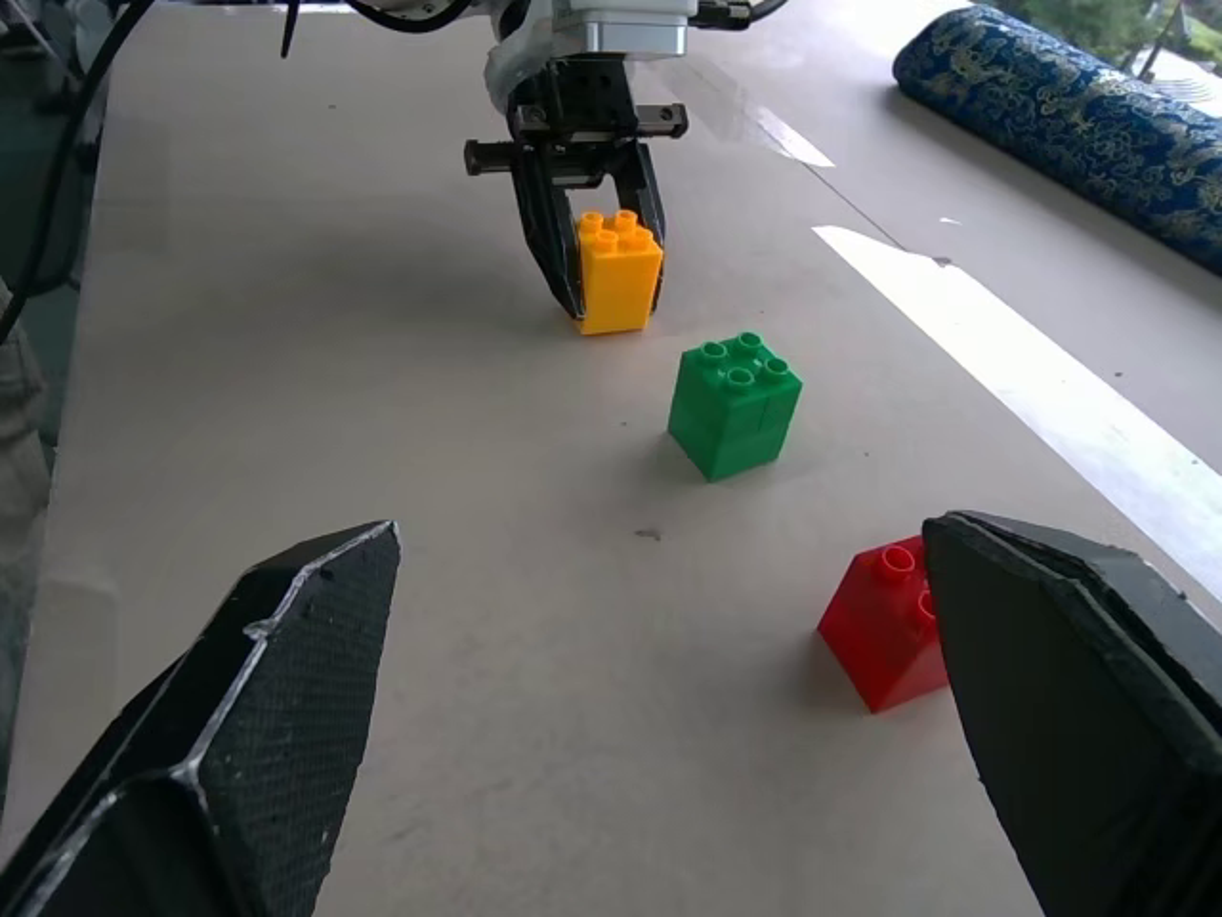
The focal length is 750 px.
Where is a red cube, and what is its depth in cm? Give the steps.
Location: (886, 621)
Opposite edges: (859, 552), (906, 702)
Size in pixels = √((906 − 859)² + (702 − 552)²) = 157 px
Physical size ≈ 4.2 cm
Depth = focal length × physical size / size in pixels = 750 × 4.2 / 157 = 20.1 cm
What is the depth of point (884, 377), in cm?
30.9
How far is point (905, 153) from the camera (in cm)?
46.9
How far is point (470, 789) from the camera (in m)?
0.18
